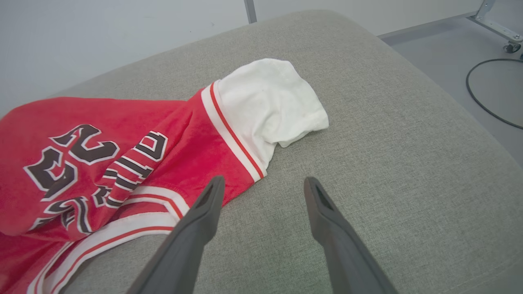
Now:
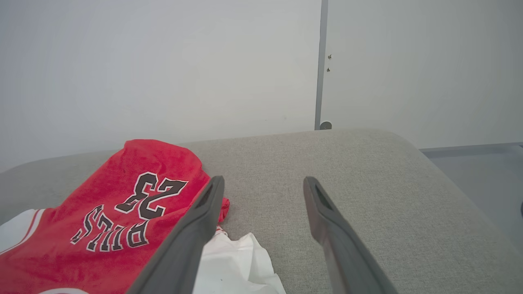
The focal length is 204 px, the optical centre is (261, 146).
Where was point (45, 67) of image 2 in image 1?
out of view
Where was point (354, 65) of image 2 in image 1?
out of view
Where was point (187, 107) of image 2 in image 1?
[88, 35]
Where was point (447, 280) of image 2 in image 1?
[375, 132]
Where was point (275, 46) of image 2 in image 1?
out of view
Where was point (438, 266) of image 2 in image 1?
[366, 122]
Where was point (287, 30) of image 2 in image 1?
out of view
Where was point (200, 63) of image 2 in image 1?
out of view
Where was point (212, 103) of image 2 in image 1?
[116, 22]
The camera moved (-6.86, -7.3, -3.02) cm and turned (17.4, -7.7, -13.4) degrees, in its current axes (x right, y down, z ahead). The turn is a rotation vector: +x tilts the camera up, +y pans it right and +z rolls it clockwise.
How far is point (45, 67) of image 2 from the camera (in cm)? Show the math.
Same point in image 1: out of view, so can't triangulate
Depth by eye ~ 54.0 cm
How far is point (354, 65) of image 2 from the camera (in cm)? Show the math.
Same point in image 1: out of view, so can't triangulate
Depth by eye ~ 65.3 cm
